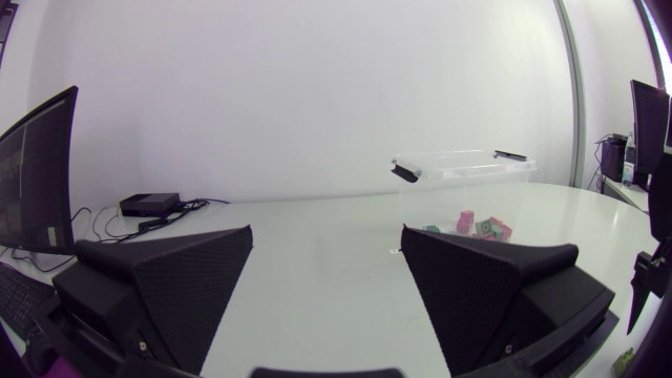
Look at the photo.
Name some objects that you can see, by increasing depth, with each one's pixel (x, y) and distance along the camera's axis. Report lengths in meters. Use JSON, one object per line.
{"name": "clear plastic storage box", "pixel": [470, 193], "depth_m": 0.348}
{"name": "pink block", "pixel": [463, 226], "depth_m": 0.365}
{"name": "green block", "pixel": [484, 228], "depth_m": 0.371}

